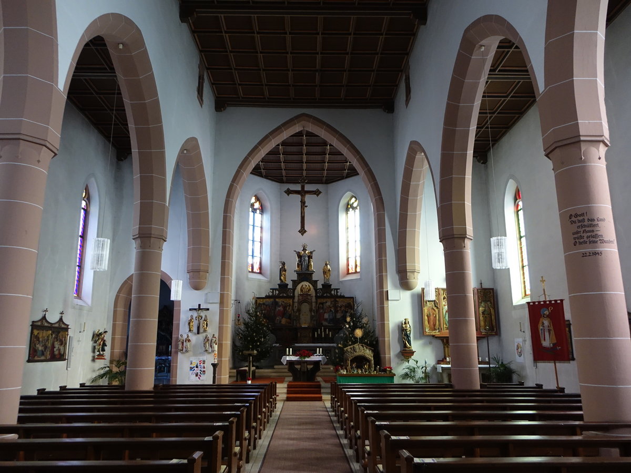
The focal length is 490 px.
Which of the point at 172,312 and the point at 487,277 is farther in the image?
the point at 172,312

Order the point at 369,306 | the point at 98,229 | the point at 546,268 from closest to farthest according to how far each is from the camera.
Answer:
the point at 546,268 → the point at 98,229 → the point at 369,306

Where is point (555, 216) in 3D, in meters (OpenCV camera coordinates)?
(6.03, -0.51, 12.45)

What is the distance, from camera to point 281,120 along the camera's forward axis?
15.9 metres

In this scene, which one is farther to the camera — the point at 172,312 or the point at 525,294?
the point at 172,312

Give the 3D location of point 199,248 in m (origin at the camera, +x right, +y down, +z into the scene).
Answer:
(-3.47, 0.37, 14.71)

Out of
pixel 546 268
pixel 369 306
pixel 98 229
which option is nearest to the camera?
pixel 546 268

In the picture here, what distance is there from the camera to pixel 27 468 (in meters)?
2.76

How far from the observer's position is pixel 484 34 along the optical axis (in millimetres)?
8375

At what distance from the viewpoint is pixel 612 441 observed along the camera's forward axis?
11.1 feet

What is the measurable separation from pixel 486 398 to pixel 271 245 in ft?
55.4

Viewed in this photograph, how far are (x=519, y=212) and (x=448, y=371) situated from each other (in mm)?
5393

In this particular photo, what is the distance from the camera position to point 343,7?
37.1 ft

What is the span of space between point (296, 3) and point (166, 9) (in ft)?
9.39

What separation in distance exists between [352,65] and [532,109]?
519 cm

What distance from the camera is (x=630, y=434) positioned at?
14.6ft

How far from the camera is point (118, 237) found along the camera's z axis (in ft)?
54.9

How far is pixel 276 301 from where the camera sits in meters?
20.8

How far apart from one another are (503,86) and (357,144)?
15.7 feet

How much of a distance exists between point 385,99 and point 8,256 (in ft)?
42.3

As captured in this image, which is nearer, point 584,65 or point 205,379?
point 584,65

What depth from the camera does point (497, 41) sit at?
8523mm

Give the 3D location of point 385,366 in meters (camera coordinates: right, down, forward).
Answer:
(2.10, 3.92, 14.91)
